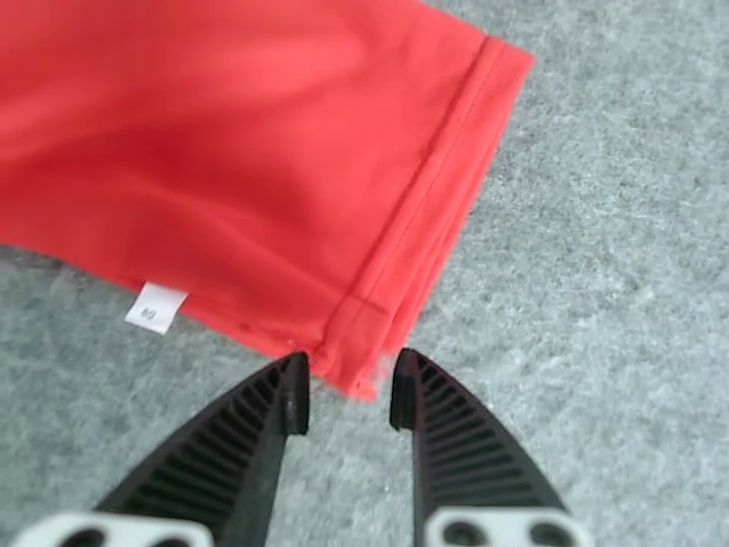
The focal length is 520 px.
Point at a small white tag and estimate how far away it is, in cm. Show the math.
Pixel: (156, 309)
Opposite edges: (144, 327), (165, 289)
Apparent size = √((165 - 144)² + (327 - 289)²) = 43 px
Real size ≈ 1.6 cm
Distance = focal length · real size / apparent size = 520 · 1.6 / 43 = 19.3 cm
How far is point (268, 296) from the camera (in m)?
0.19
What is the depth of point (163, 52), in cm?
18.9
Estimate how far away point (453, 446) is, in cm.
9.4
